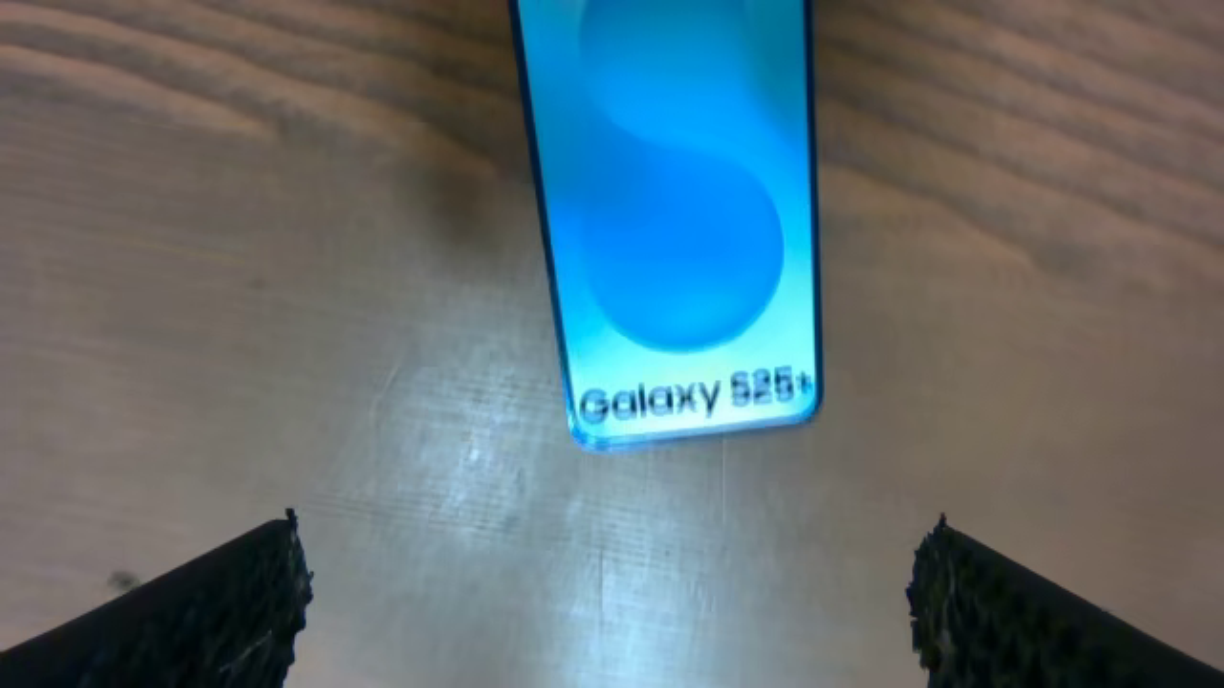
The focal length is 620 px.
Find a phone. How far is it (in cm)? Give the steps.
Position in the image: (670, 83)
Opposite edges: (542, 225), (817, 217)
Apparent span = √((817 − 542)² + (225 − 217)²) = 275 px
Physical span ≈ 7.5 cm
Depth = focal length × physical span / apparent span = 620 × 7.5 / 275 = 16.9 cm
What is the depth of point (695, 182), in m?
0.16
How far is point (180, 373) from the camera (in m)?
0.18
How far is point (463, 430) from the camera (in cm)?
18.9
